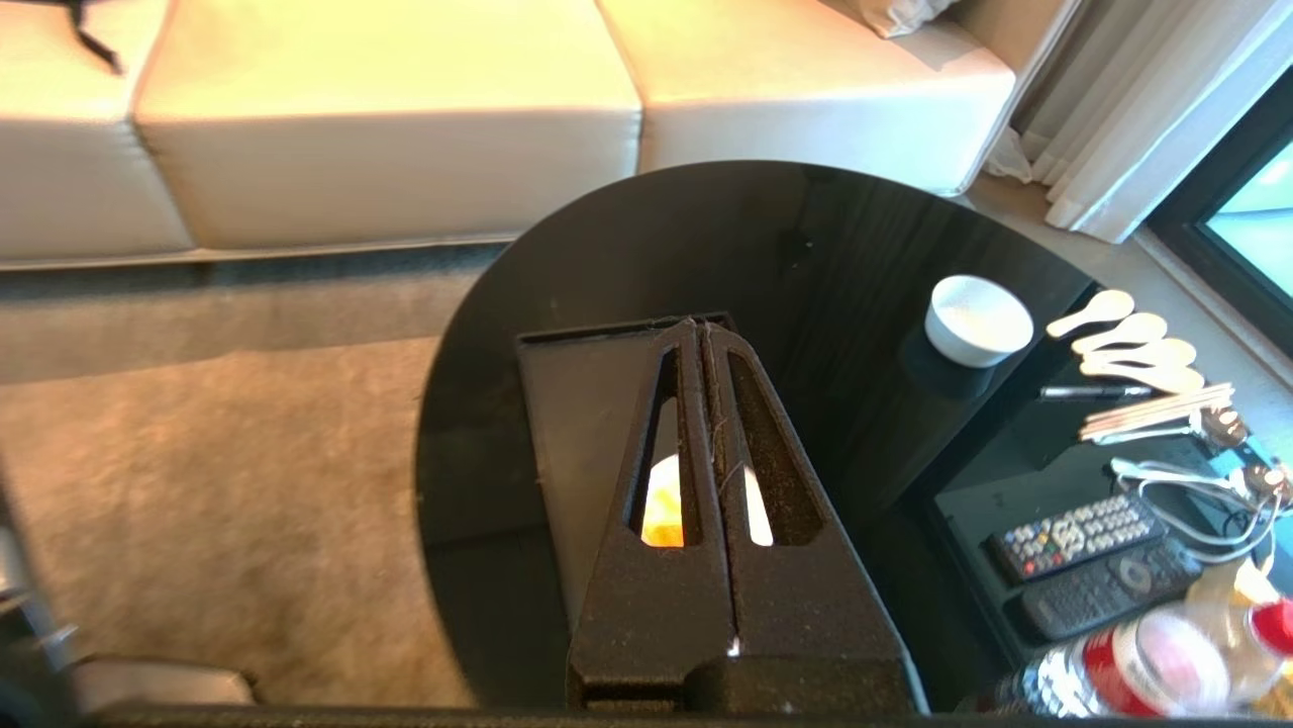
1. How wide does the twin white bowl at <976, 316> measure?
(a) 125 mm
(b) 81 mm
(a)
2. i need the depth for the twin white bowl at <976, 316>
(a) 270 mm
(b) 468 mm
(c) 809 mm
(c)
